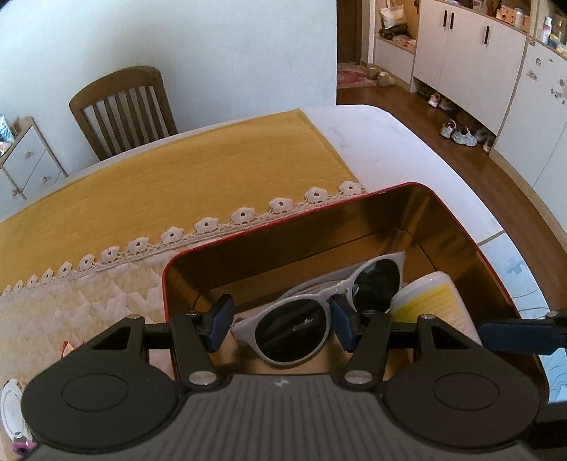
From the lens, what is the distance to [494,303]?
0.116m

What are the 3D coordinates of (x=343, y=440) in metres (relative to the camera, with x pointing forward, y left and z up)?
(0.039, -0.012, -0.039)

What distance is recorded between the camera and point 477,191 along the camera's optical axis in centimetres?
121.8

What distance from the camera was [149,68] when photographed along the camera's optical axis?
23.83 inches

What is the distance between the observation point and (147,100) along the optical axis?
0.714 metres

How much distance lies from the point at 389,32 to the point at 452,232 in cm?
279.5

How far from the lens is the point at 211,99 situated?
91.4 centimetres

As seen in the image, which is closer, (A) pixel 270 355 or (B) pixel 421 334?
(B) pixel 421 334

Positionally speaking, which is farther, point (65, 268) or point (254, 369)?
point (65, 268)

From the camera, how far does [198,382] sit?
0.192ft

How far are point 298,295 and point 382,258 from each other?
59mm

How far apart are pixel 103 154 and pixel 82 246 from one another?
900 mm

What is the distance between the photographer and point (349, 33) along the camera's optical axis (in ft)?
6.798

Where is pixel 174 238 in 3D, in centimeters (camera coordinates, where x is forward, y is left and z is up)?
(22.8, 9.7, -0.2)

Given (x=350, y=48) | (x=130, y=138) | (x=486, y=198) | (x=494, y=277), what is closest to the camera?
(x=494, y=277)

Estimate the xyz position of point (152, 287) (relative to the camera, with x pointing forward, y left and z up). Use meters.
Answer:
(0.202, 0.108, -0.042)

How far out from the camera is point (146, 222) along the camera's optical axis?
24.4 cm

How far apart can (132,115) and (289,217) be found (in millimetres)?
943

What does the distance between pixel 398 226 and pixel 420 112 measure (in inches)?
83.42

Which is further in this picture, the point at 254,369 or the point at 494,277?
the point at 254,369

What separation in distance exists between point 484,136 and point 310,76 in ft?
4.633

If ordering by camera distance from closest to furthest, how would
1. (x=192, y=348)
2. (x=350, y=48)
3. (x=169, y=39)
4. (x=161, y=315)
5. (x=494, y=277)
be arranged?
(x=192, y=348), (x=494, y=277), (x=161, y=315), (x=169, y=39), (x=350, y=48)

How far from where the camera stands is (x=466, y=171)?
132.0 cm
